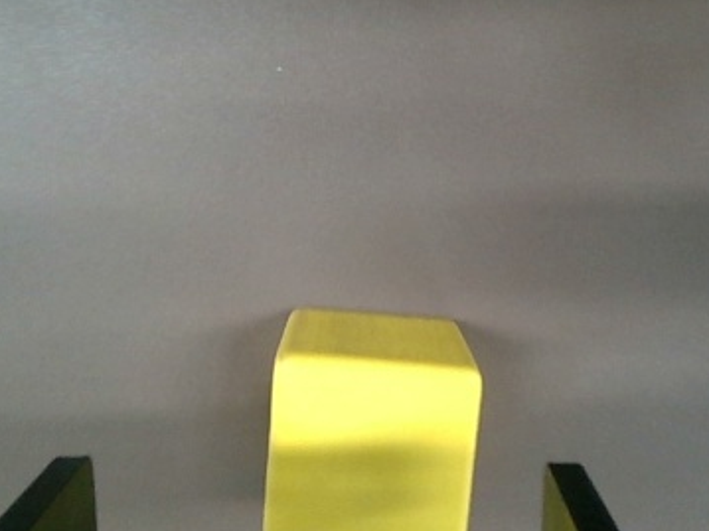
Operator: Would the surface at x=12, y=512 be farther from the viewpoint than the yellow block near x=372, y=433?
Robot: No.
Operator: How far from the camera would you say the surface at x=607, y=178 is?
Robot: 22.2 centimeters.
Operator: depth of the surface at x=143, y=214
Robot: 22.4 centimeters.
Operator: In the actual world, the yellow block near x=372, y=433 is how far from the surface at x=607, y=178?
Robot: 10.2 centimeters.
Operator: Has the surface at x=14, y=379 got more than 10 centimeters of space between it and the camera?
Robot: Yes.
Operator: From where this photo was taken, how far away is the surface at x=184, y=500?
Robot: 24.1 centimeters.
